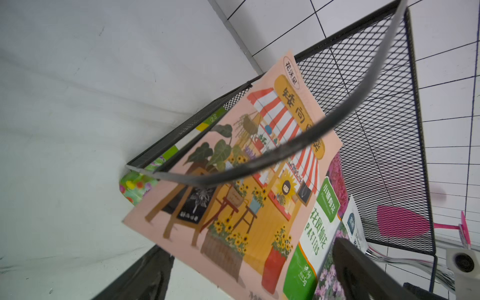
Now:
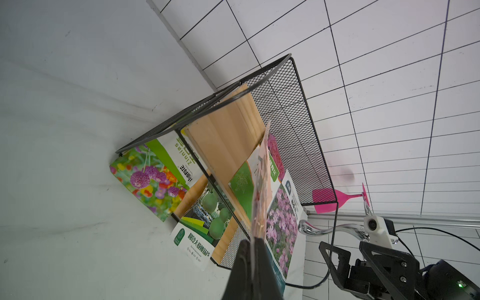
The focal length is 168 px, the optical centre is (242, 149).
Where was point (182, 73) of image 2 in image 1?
[228, 64]
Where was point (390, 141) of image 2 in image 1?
out of view
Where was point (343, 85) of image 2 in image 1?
[473, 75]
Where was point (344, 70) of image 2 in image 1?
out of view
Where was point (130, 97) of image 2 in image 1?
[169, 102]
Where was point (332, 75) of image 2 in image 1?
[457, 58]
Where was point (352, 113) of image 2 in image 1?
[474, 117]
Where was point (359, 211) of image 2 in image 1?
[441, 235]
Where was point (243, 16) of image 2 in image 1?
out of view
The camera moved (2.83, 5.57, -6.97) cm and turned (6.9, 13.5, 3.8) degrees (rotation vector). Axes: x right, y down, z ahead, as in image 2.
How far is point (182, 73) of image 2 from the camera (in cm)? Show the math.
Same point in image 1: (228, 64)
Lens distortion: small, but non-square pixels can throw off triangulation
Depth by eye ≈ 38.8 cm
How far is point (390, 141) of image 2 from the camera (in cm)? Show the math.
Same point in image 1: out of view, so can't triangulate
Depth by eye ≈ 48.2 cm
